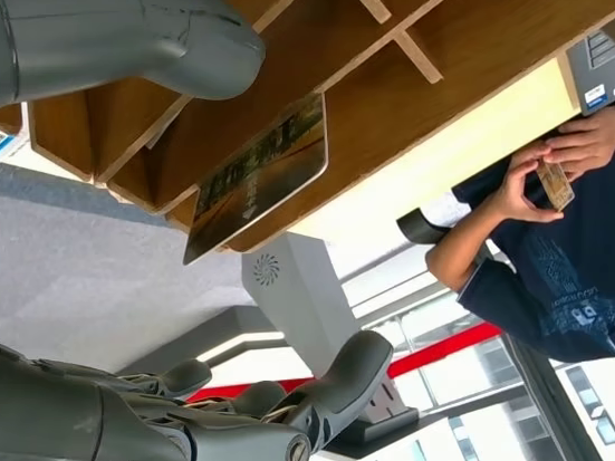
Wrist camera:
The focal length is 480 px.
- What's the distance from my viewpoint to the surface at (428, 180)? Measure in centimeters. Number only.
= 53.0
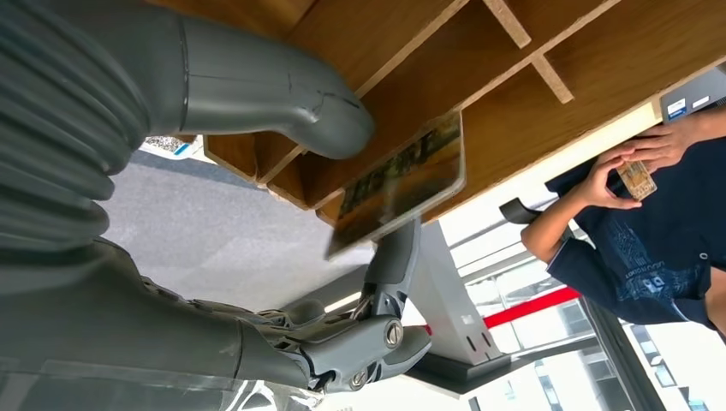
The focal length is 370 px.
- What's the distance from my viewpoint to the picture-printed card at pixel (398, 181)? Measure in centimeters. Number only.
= 11.8
